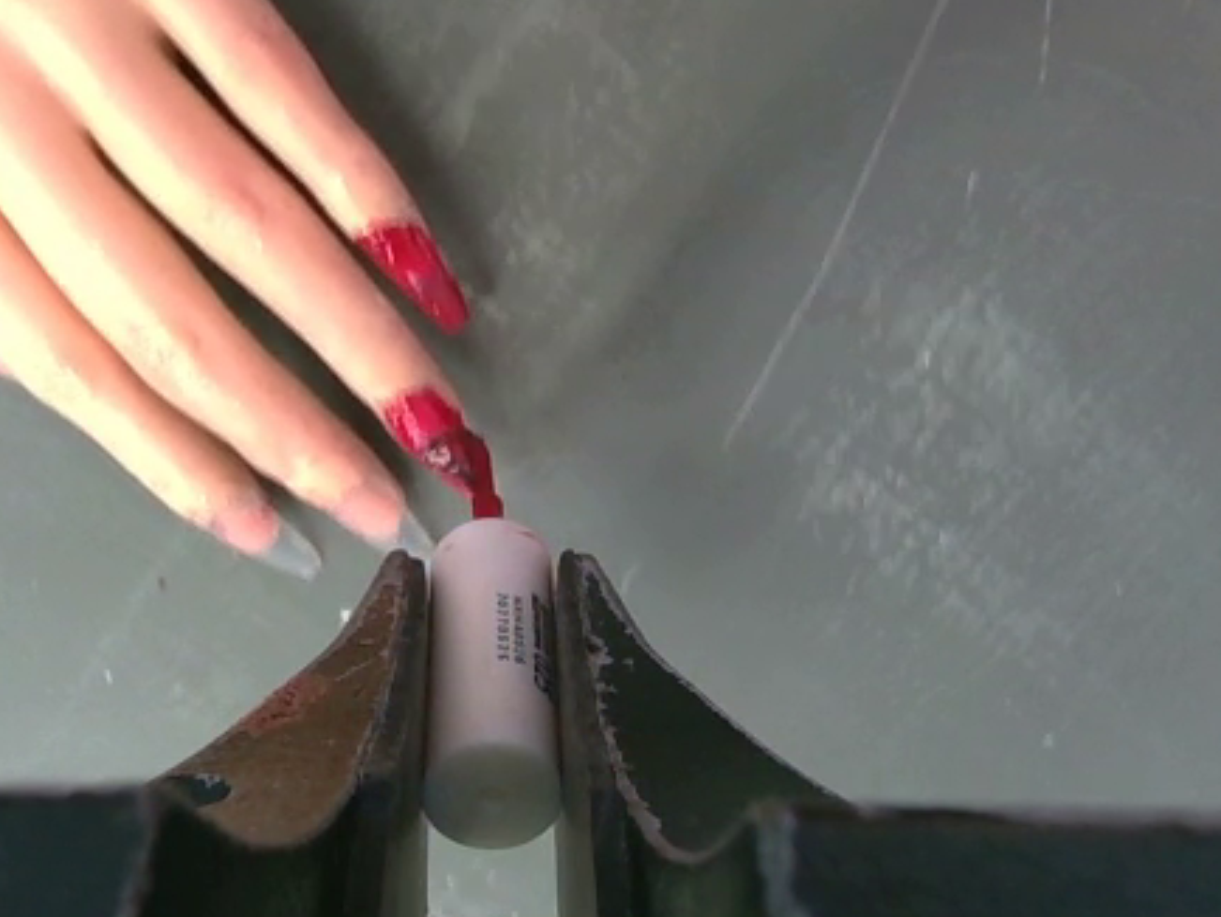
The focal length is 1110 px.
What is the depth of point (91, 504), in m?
0.21
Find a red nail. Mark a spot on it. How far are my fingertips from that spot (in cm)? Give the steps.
Where the fingertips would meet: at (503, 578), depth ~ 14.9 cm
Red nail: at (403, 248), depth ~ 16.2 cm
Ahead = object depth - fingertip depth = 16.2 - 14.9 = 1.3 cm
Right of the fingertips ~ -1.5 cm
Down from the fingertips ~ -4.7 cm
Straight-line distance = sqrt(ahead**2 + right**2 + down**2) = sqrt(1.3**2 + (-1.5)**2 + (-4.7)**2) = 5.1 cm
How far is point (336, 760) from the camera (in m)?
0.08
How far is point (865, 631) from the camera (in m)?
0.19
